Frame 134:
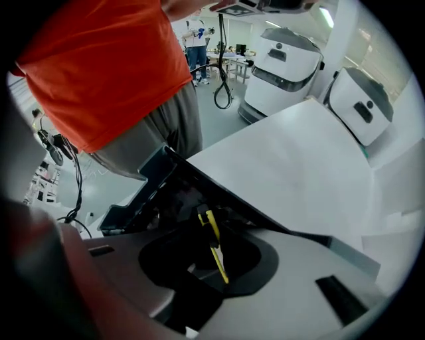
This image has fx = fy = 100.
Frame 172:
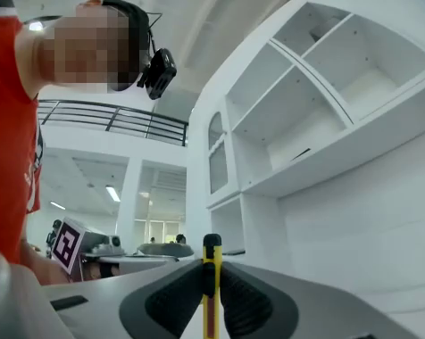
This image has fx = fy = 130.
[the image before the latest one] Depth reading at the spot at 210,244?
Looks like 3.6 inches.
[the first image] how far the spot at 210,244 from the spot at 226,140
Straight line: 6.8 inches.
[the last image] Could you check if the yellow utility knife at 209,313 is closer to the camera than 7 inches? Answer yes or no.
Yes.
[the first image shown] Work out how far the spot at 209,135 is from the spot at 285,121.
Looks like 37.5 inches.
